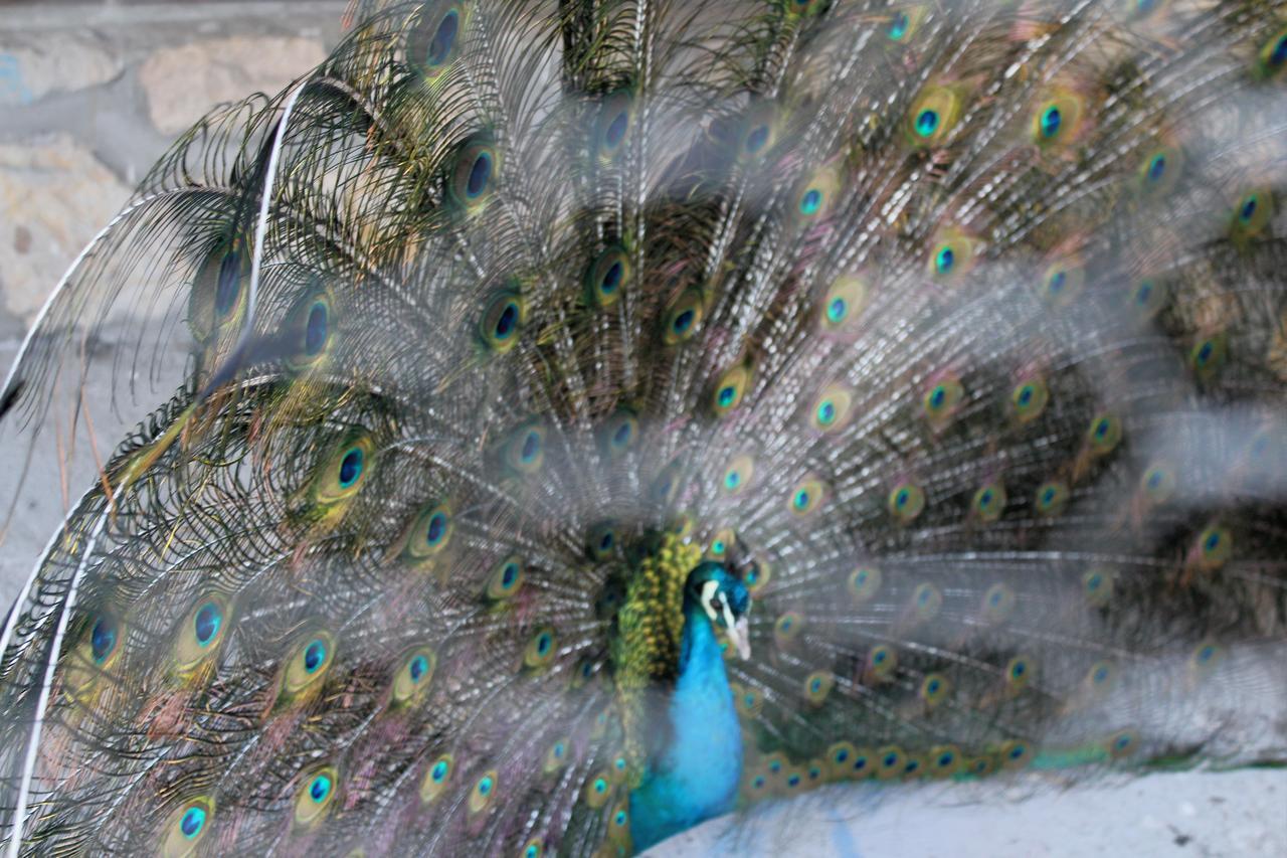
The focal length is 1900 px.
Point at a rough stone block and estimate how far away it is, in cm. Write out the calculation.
Position in the image: (220, 73)
Edge pixels: (147, 95), (323, 46)
Size in pixels = √((323 − 147)² + (95 − 46)²) = 183 px
Physical size ≈ 25.0 cm
Distance = focal length × physical size / size in pixels = 1900 × 25.0 / 183 = 259.6 cm
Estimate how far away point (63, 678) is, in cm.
137.0
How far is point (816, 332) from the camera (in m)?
1.85
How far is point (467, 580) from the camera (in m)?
1.69
